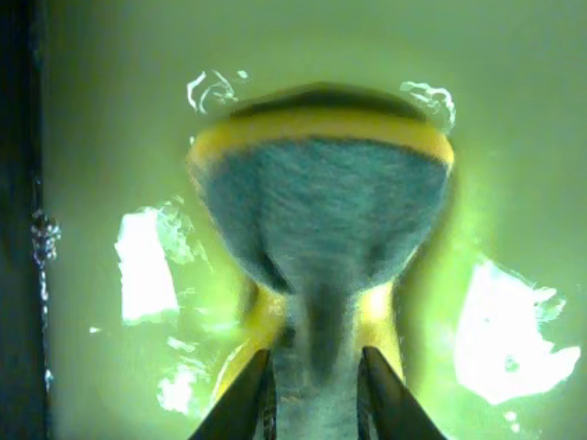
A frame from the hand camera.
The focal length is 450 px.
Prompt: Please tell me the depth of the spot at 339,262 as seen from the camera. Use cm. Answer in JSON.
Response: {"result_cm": 9.2}

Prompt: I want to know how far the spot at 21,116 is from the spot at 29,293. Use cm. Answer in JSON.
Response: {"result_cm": 4.9}

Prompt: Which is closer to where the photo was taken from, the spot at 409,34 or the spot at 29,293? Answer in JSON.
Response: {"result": "spot at 409,34"}

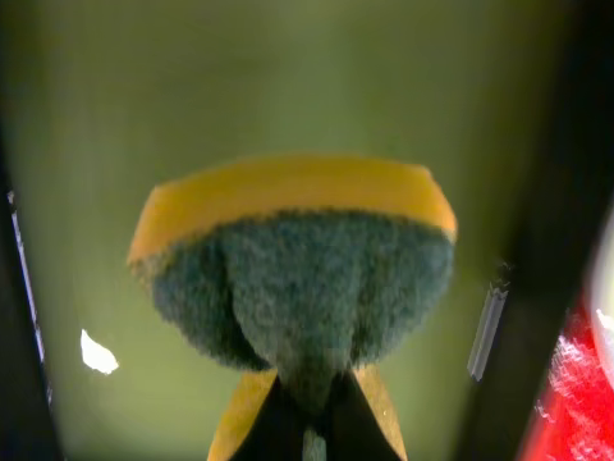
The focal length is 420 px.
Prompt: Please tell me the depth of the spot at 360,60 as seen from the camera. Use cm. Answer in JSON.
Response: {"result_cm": 12.4}

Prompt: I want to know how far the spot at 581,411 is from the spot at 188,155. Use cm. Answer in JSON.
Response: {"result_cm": 18.6}

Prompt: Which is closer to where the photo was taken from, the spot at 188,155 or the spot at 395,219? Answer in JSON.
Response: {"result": "spot at 395,219"}

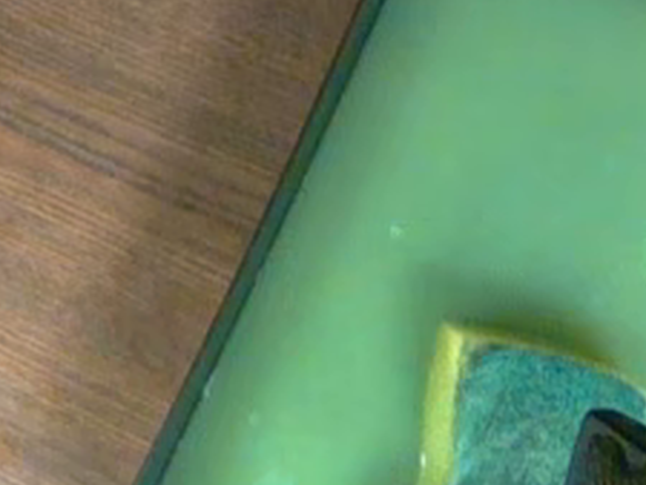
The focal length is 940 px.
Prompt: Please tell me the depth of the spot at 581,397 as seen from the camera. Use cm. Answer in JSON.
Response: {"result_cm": 29.3}

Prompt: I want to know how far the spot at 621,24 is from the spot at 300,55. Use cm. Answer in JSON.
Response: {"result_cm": 10.2}

